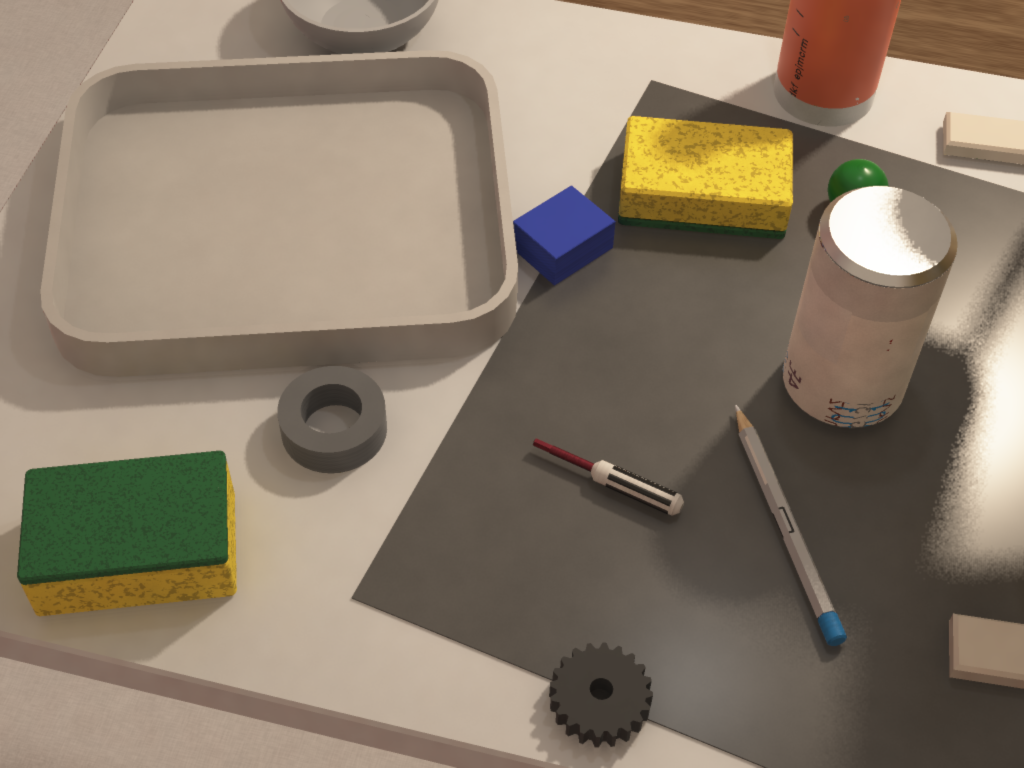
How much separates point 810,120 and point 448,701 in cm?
45.0

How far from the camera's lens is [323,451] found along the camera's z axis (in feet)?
2.503

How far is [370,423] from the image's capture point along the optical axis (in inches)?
30.47

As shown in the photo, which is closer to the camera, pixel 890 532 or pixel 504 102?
pixel 890 532

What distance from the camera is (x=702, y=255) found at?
0.872 m

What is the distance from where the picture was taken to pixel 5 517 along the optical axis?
75.9 cm

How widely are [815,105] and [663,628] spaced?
1.228 feet

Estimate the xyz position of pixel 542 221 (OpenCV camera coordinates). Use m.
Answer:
(0.017, -0.093, 0.854)

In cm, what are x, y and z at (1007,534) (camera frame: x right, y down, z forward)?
(25.1, 7.6, 75.9)

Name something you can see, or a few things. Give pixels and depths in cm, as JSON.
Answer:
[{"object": "can", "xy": [867, 304], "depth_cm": 71.5}, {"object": "tray", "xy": [280, 214], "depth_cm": 88.3}]

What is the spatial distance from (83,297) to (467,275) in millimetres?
216

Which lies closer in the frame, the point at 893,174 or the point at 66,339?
the point at 66,339

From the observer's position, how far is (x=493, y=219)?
2.896 feet

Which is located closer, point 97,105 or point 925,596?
point 925,596

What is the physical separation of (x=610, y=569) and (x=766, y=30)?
69.2 centimetres

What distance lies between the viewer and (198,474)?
2.399ft

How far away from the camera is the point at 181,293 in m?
0.845

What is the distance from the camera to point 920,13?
1.235 m
